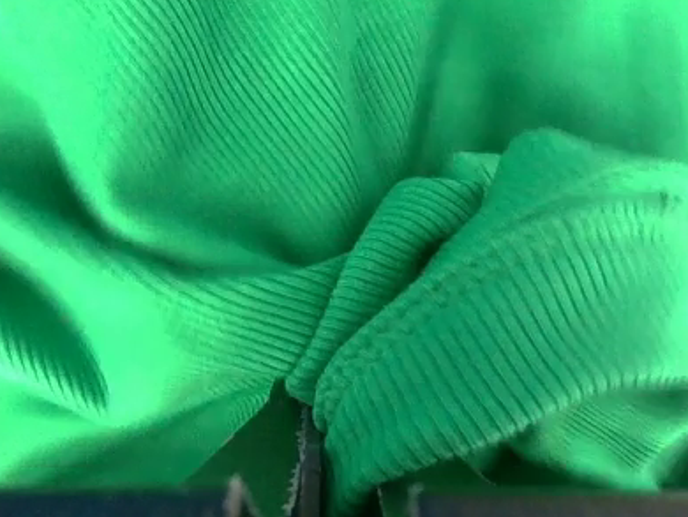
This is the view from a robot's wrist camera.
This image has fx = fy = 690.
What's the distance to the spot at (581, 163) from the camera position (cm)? 10.9 cm
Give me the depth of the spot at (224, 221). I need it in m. 0.121 m
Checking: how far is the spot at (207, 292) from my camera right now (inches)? 4.6 in
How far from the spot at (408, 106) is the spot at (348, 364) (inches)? 2.1 in
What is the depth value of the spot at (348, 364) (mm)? 100 mm
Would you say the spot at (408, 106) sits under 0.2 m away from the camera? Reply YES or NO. YES
